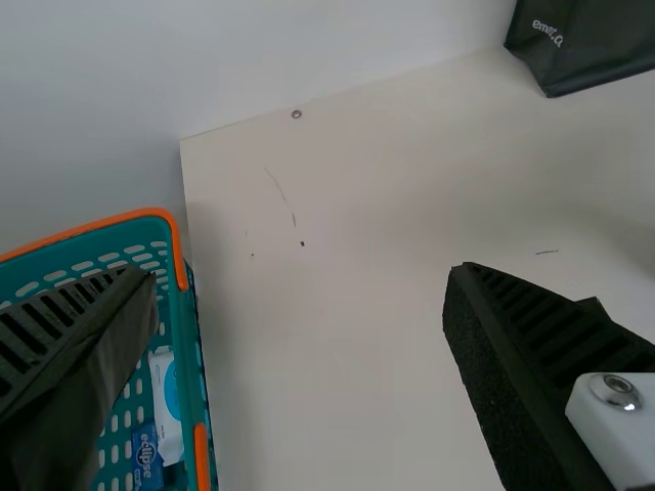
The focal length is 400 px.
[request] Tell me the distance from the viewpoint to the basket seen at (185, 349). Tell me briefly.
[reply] The camera is 0.35 meters from the basket seen at (185, 349).
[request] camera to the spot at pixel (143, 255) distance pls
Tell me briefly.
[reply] Estimated at 0.49 meters.
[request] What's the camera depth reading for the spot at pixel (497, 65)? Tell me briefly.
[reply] Around 0.55 meters.
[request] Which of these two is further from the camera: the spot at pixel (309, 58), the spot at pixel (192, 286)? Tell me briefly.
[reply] The farther one is the spot at pixel (309, 58).
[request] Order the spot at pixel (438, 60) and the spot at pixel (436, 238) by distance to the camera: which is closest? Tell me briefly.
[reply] I'd say the spot at pixel (436, 238).
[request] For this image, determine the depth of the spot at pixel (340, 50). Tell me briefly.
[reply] Maybe 0.51 meters.
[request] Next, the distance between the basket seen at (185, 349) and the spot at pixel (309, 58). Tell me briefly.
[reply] About 0.38 meters, straight-line.
